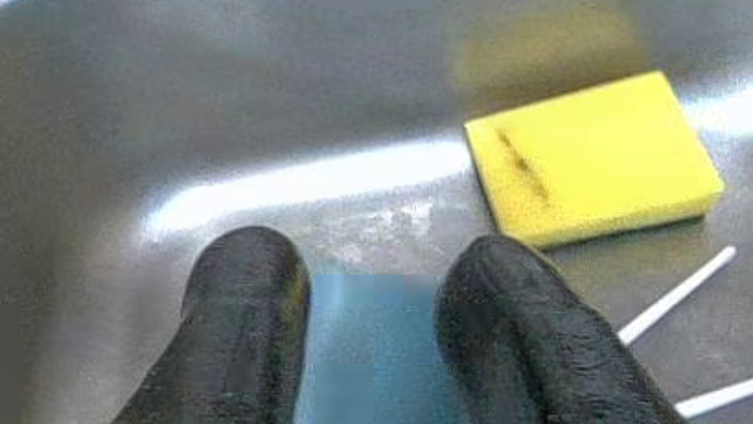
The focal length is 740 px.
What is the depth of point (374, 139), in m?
0.364
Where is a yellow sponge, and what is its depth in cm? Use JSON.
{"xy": [606, 159], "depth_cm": 32.6}
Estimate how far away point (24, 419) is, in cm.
29.4
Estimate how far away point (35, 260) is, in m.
0.317
